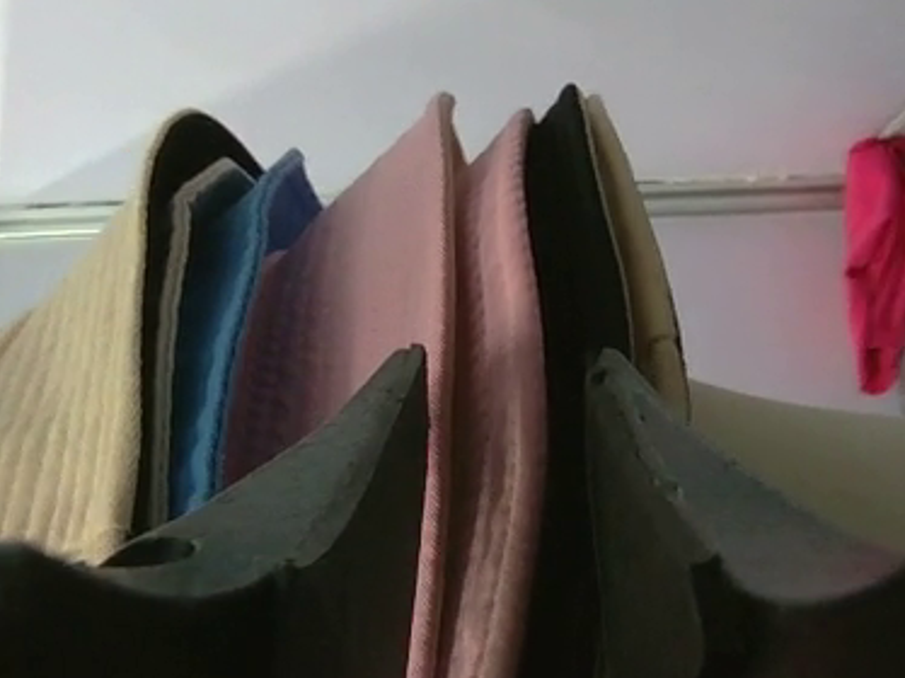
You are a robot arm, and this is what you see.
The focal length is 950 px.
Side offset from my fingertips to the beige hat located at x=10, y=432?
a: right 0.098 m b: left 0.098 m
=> b
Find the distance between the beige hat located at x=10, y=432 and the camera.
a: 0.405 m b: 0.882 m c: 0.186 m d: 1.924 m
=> c
